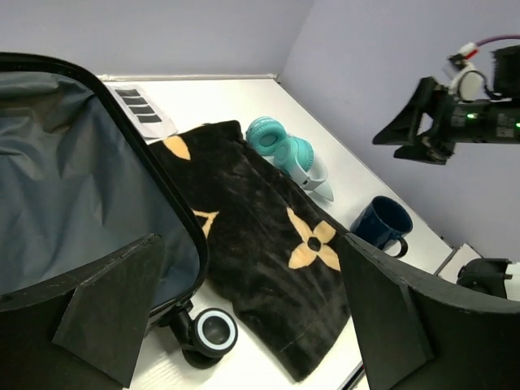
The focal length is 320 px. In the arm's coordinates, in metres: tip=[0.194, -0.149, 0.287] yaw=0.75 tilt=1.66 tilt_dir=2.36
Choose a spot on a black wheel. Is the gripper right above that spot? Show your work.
Black wheel: pixel (201, 361)
Where the gripper would land: (157, 387)
Gap right in the picture ≈ 0.042 m
Gap up in the picture ≈ 0.030 m
Picture right, in the arm's axes = (cos(yaw), sin(yaw)) = (cos(0.75), sin(0.75)) = (0.732, 0.682)
Picture up, in the arm's axes = (-sin(yaw), cos(yaw)) = (-0.682, 0.732)
Move = gap right × picture right + gap up × picture up = 0.042 × (0.732, 0.682) + 0.030 × (-0.682, 0.732) = (0.010, 0.051) m
New position = tip + move = (0.194, -0.149) + (0.010, 0.051) = (0.204, -0.098) m
Distance to move = √(0.010² + 0.051²) = 0.052 m
Lined up (within 0.02 m)? 0.052 ≥ 0.02, so no
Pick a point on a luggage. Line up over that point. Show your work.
Luggage: pixel (103, 260)
Where the gripper would land: (157, 387)
Gap right in the picture ≈ -0.055 m
Gap up in the picture ≈ -0.034 m (as if seen from straight overhead; perspective puts the point's pixel above the landing spot)
Picture right, in the arm's axes = (cos(yaw), sin(yaw)) = (cos(0.75), sin(0.75)) = (0.732, 0.682)
Picture up, in the arm's axes = (-sin(yaw), cos(yaw)) = (-0.682, 0.732)
Move = gap right × picture right + gap up × picture up = -0.055 × (0.732, 0.682) + (-0.034) × (-0.682, 0.732) = (-0.017, -0.062) m
New position = tip + move = (0.194, -0.149) + (-0.017, -0.062) = (0.177, -0.211) m
Distance to move = √((-0.017)² + (-0.062)²) = 0.064 m
Already lined up (within 0.02 m)? 0.064 ≥ 0.02, so no
